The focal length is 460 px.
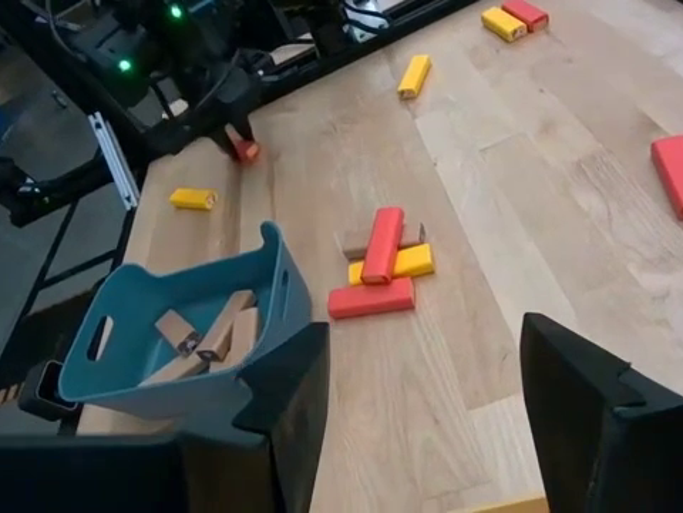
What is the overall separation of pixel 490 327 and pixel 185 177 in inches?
20.20

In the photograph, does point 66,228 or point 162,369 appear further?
point 66,228

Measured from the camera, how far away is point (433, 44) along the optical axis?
62.3 cm

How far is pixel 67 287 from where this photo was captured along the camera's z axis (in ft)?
7.714

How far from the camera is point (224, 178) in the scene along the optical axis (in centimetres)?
63.6

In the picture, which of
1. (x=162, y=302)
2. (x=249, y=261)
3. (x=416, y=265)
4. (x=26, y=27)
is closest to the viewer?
(x=416, y=265)

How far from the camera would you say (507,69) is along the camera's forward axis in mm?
521

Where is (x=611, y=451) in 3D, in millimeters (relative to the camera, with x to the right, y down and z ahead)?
(36, 26, 60)

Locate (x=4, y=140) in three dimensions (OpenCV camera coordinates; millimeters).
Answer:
(-2831, -977, 3952)

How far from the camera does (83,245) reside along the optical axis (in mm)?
2560

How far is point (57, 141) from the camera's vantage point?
11.592ft

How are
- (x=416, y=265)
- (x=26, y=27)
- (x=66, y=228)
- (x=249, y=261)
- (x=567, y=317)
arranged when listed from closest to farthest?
(x=567, y=317), (x=416, y=265), (x=249, y=261), (x=26, y=27), (x=66, y=228)

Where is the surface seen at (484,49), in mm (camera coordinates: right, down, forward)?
(178, -257, 565)

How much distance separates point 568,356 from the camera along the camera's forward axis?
0.252 feet

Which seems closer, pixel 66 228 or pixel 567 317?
pixel 567 317

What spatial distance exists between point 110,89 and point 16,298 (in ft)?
8.479

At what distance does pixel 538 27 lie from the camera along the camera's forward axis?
540mm

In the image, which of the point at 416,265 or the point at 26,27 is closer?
the point at 416,265

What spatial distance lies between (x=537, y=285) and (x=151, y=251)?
1.532 ft

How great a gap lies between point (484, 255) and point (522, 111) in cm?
18.5

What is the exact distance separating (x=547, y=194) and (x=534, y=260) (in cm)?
7.0

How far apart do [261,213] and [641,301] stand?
0.395 metres

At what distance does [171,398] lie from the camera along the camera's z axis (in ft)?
1.166
